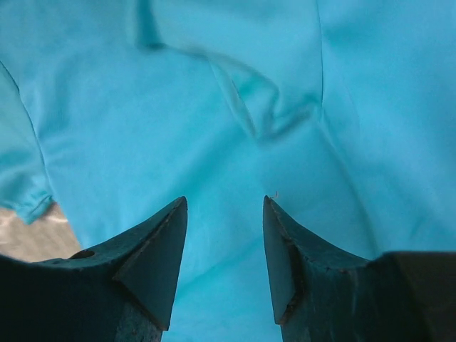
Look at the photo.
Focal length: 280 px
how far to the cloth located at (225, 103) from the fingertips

0.084 meters

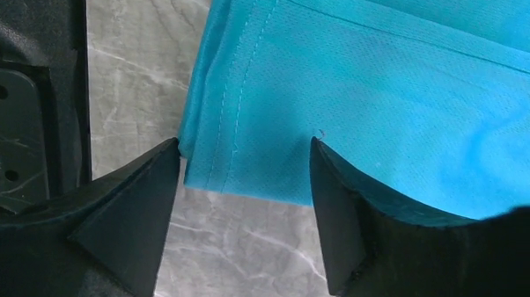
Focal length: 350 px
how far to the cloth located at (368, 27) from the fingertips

0.071 meters

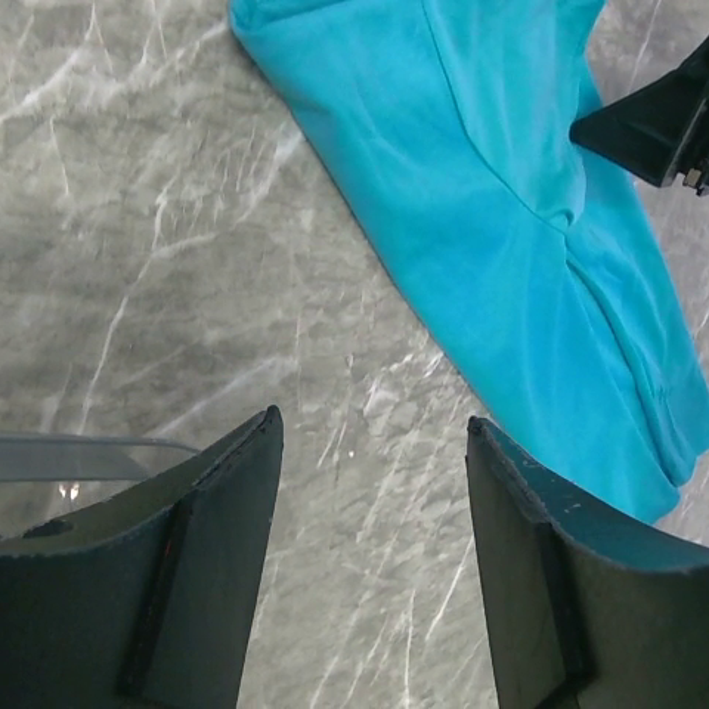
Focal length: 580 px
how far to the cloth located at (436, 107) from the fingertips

0.221 meters

